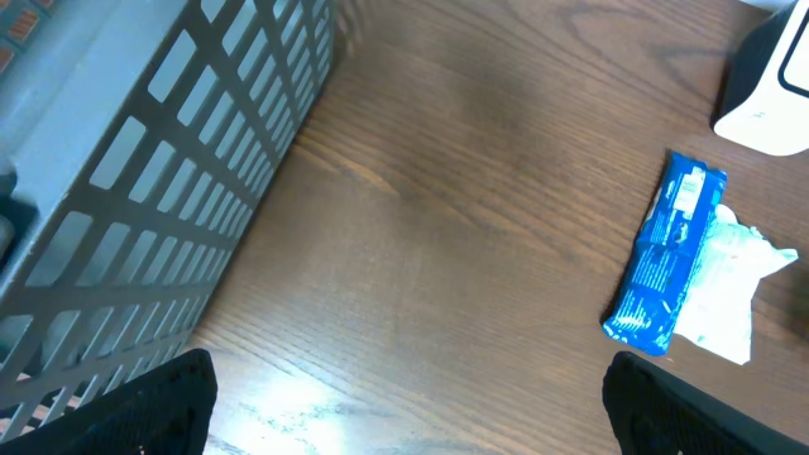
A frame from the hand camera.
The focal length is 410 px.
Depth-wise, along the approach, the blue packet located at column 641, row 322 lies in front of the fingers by 21.8 centimeters.
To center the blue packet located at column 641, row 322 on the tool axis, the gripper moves 20.8 centimeters right and 16.3 centimeters down.
